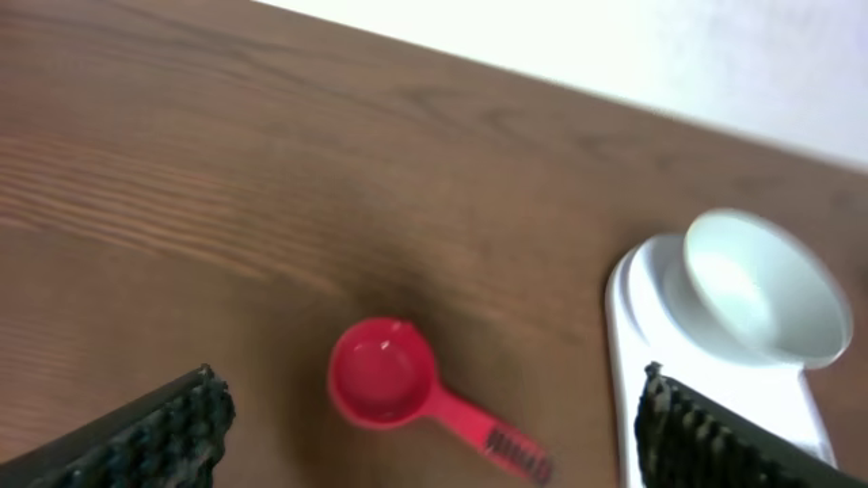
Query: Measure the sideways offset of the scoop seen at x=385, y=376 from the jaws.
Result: Left 3.3 cm.
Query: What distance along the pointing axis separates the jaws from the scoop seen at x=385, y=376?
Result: 14.5 cm.
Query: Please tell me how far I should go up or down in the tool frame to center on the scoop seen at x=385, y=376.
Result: Down 12.8 cm.
